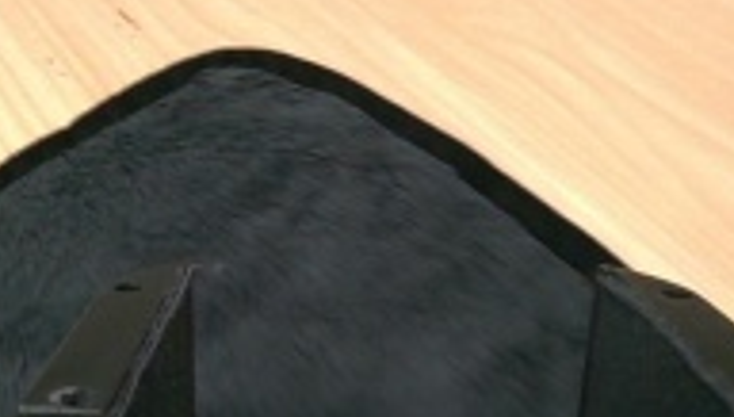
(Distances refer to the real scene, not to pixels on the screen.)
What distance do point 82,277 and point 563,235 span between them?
10.8 cm

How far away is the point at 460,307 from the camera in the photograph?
176mm

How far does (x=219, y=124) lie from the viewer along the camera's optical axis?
21.4 cm

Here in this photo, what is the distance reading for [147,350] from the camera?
0.264ft

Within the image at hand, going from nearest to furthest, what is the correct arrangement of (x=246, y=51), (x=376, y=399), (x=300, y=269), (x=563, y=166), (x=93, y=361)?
(x=93, y=361) < (x=376, y=399) < (x=300, y=269) < (x=563, y=166) < (x=246, y=51)

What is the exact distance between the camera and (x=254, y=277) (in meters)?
0.182

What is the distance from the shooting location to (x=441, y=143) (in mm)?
208

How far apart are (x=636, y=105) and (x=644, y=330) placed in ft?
0.456

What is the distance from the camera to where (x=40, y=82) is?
0.748 feet

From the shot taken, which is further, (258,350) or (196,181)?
(196,181)

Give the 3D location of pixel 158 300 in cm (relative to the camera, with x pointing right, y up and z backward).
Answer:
(-2.3, -1.0, -9.1)

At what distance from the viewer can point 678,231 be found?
19.1cm

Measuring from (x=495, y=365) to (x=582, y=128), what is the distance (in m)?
0.074

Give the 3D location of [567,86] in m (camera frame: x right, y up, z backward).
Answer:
(0.052, 0.031, -0.223)

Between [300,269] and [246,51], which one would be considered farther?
[246,51]

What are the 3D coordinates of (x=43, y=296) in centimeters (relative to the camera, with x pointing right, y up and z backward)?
(-7.2, -2.0, -17.9)

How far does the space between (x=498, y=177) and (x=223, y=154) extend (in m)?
0.067

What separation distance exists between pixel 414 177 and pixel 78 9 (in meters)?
0.121

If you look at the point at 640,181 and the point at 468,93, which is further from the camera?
the point at 468,93

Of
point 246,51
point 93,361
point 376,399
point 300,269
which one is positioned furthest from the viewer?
point 246,51

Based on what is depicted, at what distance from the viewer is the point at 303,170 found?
0.203 m

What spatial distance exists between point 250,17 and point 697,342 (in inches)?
7.37

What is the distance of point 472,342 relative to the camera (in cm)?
17.1
